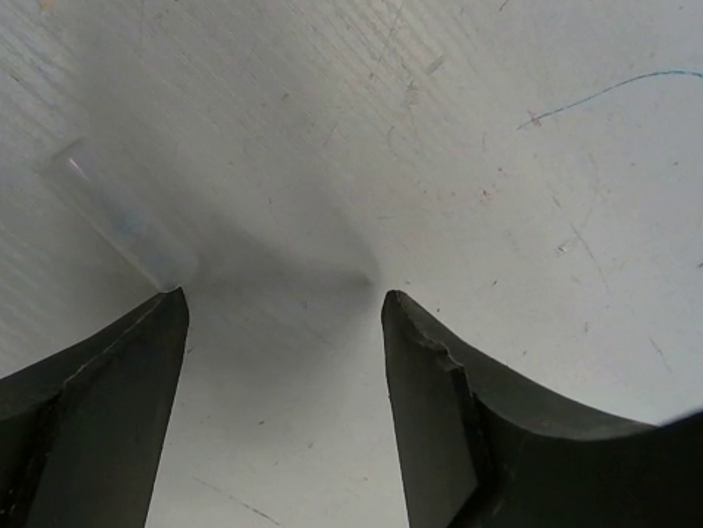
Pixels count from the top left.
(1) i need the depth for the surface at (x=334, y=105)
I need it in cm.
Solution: Close to 13.0 cm.
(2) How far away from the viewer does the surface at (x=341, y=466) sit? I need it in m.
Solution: It's roughly 0.191 m from the lens.
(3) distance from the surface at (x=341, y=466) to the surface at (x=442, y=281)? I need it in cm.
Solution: 7.3 cm or so.
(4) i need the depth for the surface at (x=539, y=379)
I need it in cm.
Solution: It's roughly 19.0 cm from the lens.
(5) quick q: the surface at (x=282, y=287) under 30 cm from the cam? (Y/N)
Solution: Y
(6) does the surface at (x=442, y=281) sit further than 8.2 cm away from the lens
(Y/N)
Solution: Y
